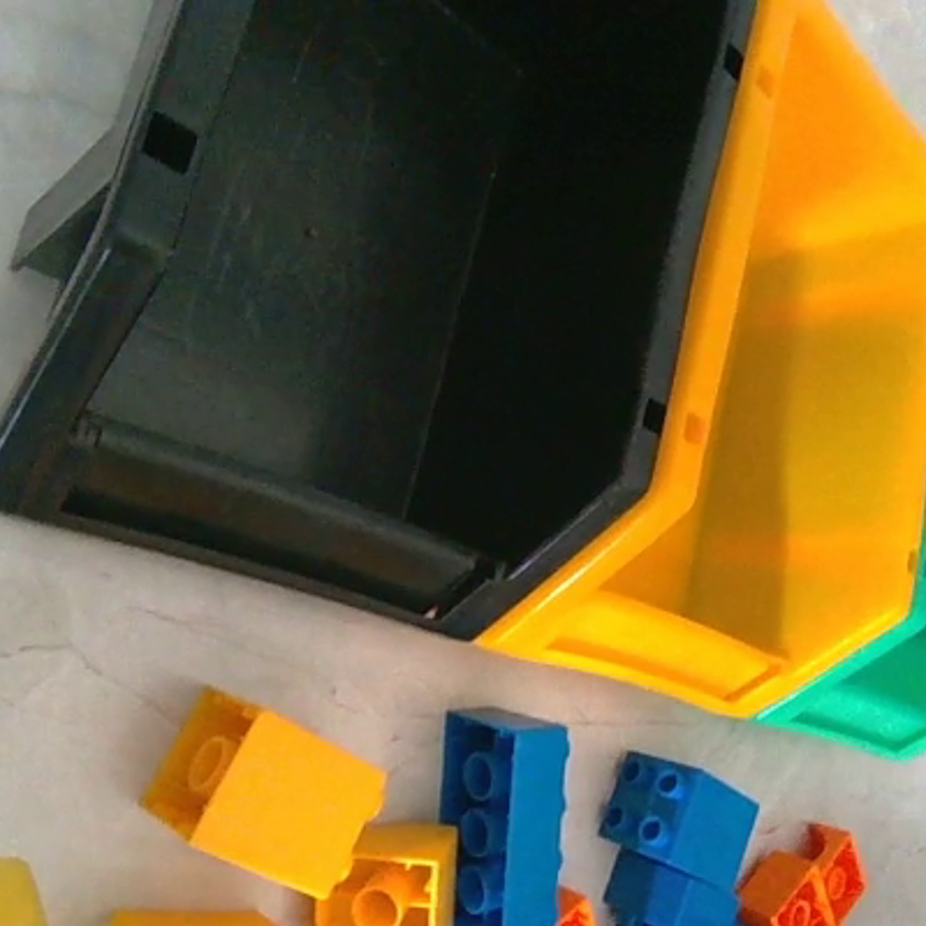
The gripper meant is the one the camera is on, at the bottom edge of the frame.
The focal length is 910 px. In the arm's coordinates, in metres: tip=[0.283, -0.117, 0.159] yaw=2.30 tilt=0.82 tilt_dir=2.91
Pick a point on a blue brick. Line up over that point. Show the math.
Blue brick: pixel (508, 832)
Spot straight below the gripper: (66, 711)
Error right in the image: about 0.104 m
Error up in the image: about -0.042 m
Image right, in the arm's axes = (cos(yaw), sin(yaw)) = (cos(2.30), sin(2.30)) = (-0.666, 0.746)
Image up, in the arm's axes = (-sin(yaw), cos(yaw)) = (-0.746, -0.666)
Move = error right * image right + error up * image up = 0.104 * (-0.666, 0.746) + (-0.042) * (-0.746, -0.666) = (-0.038, 0.106) m
Goal = tip + move = (0.283, -0.117) + (-0.038, 0.106) = (0.245, -0.011) m
Distance to move = sqrt((-0.038)^2 + 0.106^2) = 0.113 m
Lined up before moving (within 0.02 m)? 0.113 >= 0.02, so no
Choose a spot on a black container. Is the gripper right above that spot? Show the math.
Black container: pixel (385, 278)
Spot straight below the gripper: (66, 711)
Error right in the image: about 0.080 m
Error up in the image: about 0.107 m
Image right, in the arm's axes = (cos(yaw), sin(yaw)) = (cos(2.30), sin(2.30)) = (-0.666, 0.746)
Image up, in the arm's axes = (-sin(yaw), cos(yaw)) = (-0.746, -0.666)
Move = error right * image right + error up * image up = 0.080 * (-0.666, 0.746) + 0.107 * (-0.746, -0.666) = (-0.133, -0.012) m
Goal = tip + move = (0.283, -0.117) + (-0.133, -0.012) = (0.150, -0.129) m
Distance to move = sqrt((-0.133)^2 + (-0.012)^2) = 0.134 m
Lined up (within 0.02 m)? 0.134 >= 0.02, so no
